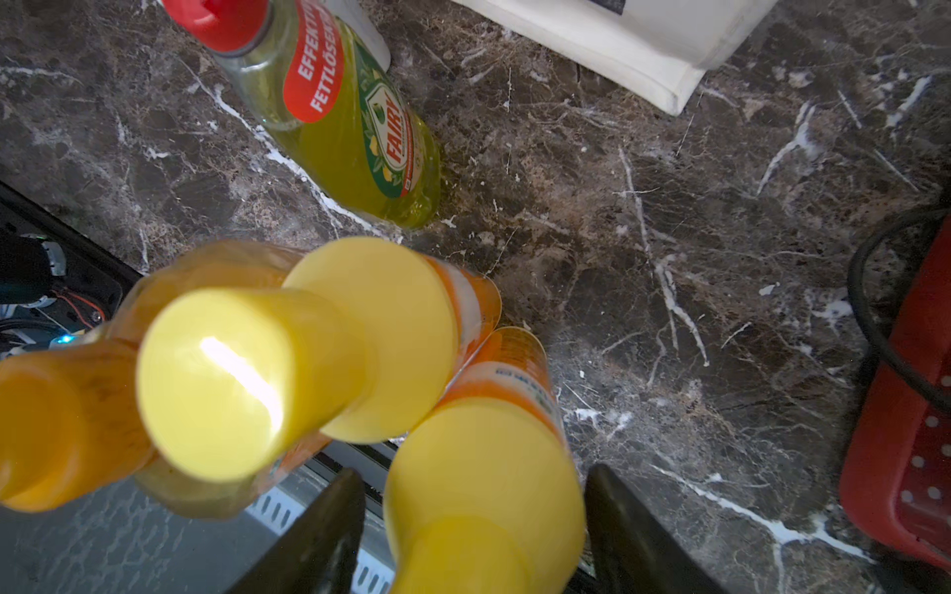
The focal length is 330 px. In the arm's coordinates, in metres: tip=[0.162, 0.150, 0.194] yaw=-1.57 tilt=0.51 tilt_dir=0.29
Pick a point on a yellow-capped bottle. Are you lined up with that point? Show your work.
Yellow-capped bottle: at (335, 353)
Where the gripper would land: (475, 484)
Error right in the image ≈ -0.020 m
Error up in the image ≈ 0.040 m
Image right, in the arm's axes = (cos(yaw), sin(yaw)) = (cos(-1.57), sin(-1.57)) = (0.001, -1.000)
Image up, in the arm's axes = (-sin(yaw), cos(yaw)) = (1.000, 0.001)
Move = error right · image right + error up · image up = -0.020 · (0.001, -1.000) + 0.040 · (1.000, 0.001) = (0.040, 0.020) m
Target = tip + move = (0.162, 0.150) + (0.040, 0.020) = (0.202, 0.170) m
Length of the move = √(0.040² + 0.020²) = 0.045 m
Lined up (within 0.02 m)? 0.045 ≥ 0.02, so no
